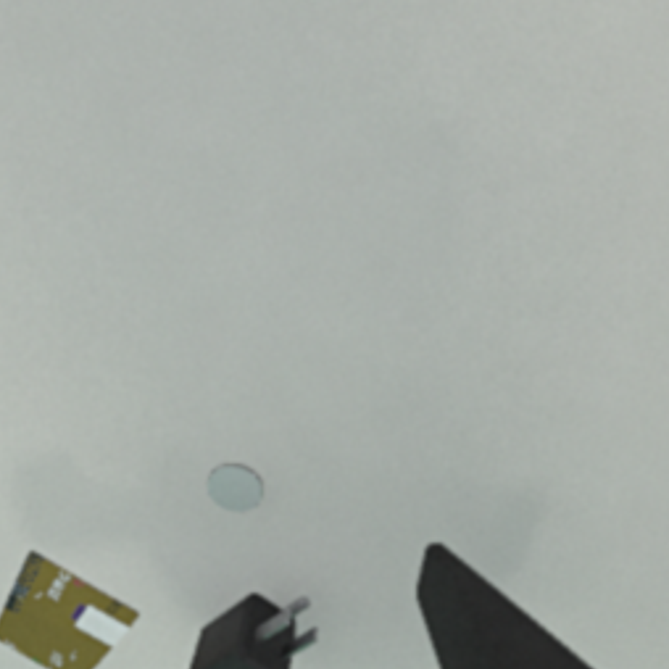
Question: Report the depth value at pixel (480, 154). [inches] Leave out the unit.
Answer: 5.5

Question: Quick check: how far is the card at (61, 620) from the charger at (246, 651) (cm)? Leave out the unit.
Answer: 10.4

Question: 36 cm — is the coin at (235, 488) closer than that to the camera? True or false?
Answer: True.

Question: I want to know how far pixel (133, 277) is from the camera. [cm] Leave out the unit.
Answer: 15.3

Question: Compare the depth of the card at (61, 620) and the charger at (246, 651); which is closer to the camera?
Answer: charger

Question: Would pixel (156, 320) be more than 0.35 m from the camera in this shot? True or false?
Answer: False.

